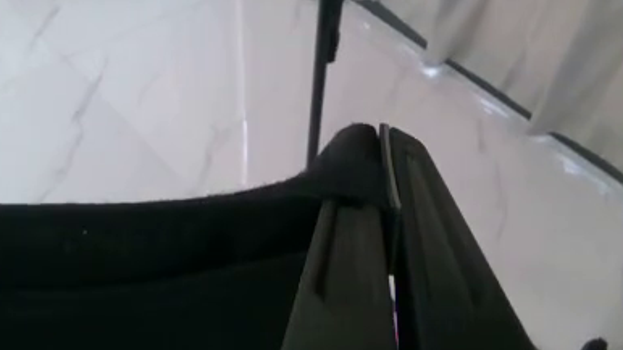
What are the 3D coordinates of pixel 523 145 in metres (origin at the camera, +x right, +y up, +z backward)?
(0.627, 0.086, -1.518)

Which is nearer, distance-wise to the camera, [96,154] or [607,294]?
[607,294]

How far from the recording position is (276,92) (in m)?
1.585

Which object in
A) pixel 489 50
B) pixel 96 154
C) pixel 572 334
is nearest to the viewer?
pixel 572 334

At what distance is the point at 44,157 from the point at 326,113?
770mm

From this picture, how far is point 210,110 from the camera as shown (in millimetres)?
1526

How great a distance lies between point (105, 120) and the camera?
1473 millimetres

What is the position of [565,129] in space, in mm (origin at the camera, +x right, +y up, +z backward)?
(743, 132, -1492)

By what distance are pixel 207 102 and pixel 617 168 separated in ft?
3.908

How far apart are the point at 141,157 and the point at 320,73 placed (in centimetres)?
63.1

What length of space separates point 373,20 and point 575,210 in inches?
36.29

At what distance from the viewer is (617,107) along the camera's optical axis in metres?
1.370

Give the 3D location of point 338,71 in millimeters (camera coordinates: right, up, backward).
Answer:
(84, 330, -1660)

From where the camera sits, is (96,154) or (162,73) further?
(162,73)

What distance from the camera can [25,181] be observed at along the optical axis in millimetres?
1326

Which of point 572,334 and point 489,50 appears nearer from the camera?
point 572,334

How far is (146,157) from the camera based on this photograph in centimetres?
140.7

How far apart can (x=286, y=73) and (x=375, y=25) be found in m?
0.404

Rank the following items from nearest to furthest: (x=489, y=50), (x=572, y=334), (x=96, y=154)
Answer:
(x=572, y=334)
(x=96, y=154)
(x=489, y=50)

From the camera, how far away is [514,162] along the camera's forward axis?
1478 millimetres

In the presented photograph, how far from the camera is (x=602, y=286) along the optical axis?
1.261 m

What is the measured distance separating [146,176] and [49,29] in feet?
2.277

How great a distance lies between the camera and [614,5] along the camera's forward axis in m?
1.220
